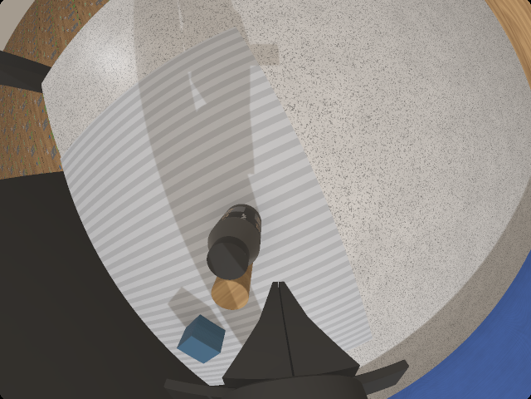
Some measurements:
The separation between the fingertips and the cube measures 158 mm.
The separation between the fingertips and the bottle measures 59 mm.
The separation between the fingertips and the cylinder measures 38 mm.
